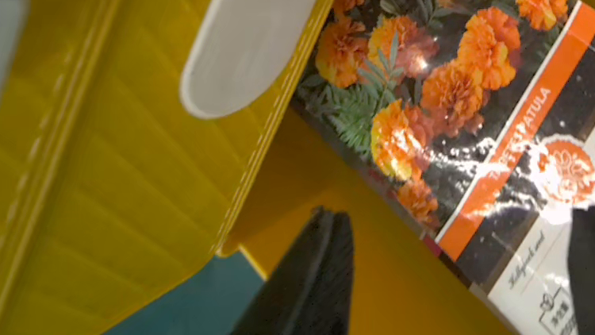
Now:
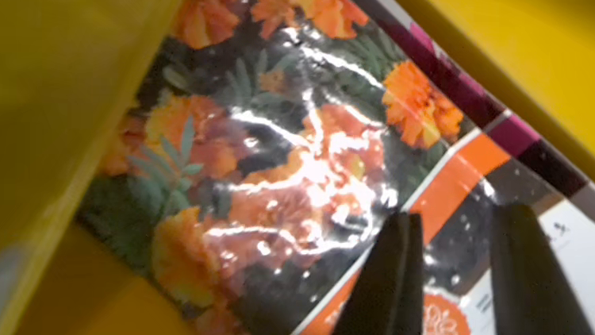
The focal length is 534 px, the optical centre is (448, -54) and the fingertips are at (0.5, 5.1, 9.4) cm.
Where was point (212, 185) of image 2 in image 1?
[409, 81]
